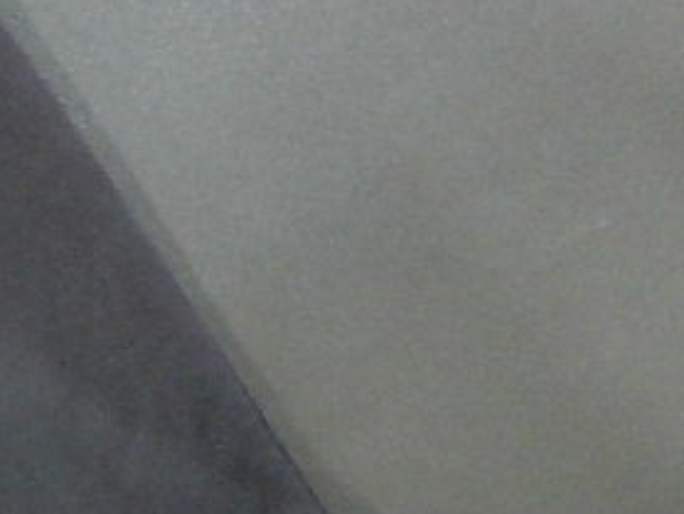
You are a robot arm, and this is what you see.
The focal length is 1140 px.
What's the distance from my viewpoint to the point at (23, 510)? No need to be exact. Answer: Roughly 178 mm.
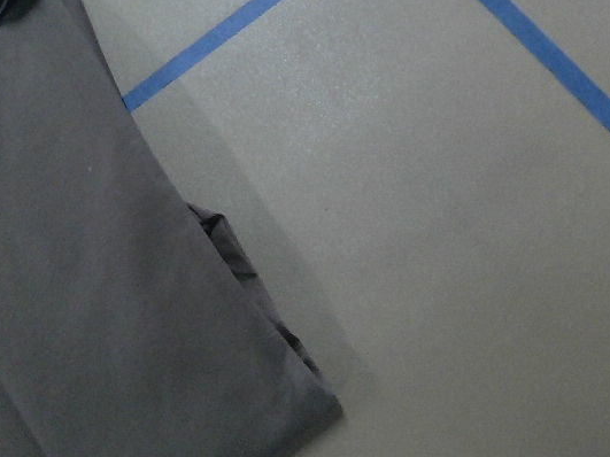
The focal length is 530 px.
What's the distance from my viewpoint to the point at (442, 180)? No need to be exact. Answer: Roughly 222 mm.
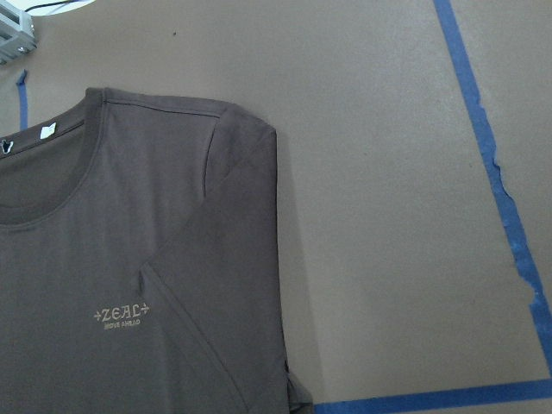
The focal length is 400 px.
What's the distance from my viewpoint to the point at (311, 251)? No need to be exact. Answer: Roughly 285 mm.
